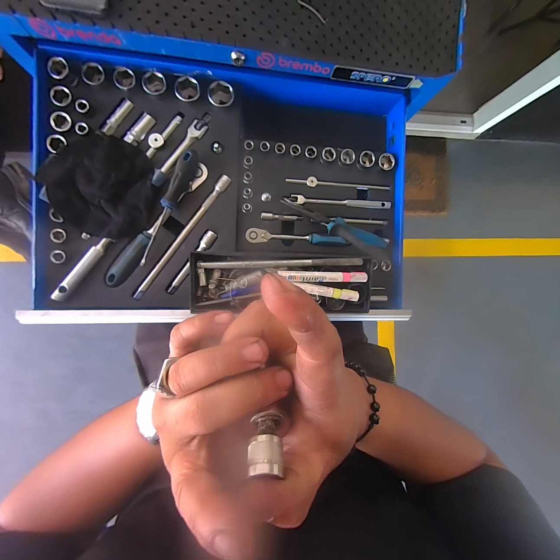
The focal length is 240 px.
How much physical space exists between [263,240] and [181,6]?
32.2 cm

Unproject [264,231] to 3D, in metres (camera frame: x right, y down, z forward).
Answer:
(-0.027, -0.085, 0.420)

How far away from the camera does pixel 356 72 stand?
14.78 inches

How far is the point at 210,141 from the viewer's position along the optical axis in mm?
405

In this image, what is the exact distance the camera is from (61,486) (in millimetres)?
225

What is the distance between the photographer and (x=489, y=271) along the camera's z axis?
188.9 centimetres

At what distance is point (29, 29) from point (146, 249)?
307 mm

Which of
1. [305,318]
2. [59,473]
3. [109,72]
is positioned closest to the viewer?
[305,318]

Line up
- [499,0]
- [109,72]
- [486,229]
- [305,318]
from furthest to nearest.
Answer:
[486,229]
[499,0]
[109,72]
[305,318]

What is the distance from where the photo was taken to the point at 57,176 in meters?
0.351

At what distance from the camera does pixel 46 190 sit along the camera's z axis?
34.8cm

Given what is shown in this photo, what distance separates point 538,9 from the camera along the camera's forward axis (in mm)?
1321

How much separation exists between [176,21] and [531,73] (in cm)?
166.7

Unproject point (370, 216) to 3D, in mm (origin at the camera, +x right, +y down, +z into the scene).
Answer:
(166, -116, 444)

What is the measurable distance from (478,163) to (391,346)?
4.479 ft

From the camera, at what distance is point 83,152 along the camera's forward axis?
1.189ft

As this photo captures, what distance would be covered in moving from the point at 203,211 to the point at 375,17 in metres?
0.383

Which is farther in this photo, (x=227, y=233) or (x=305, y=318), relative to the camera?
(x=227, y=233)

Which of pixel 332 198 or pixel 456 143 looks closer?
pixel 332 198

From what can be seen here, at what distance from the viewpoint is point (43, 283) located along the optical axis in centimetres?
36.9

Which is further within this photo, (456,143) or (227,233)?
(456,143)

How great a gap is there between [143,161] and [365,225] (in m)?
0.388

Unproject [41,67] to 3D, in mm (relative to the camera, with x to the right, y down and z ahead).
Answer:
(-344, -306, 349)
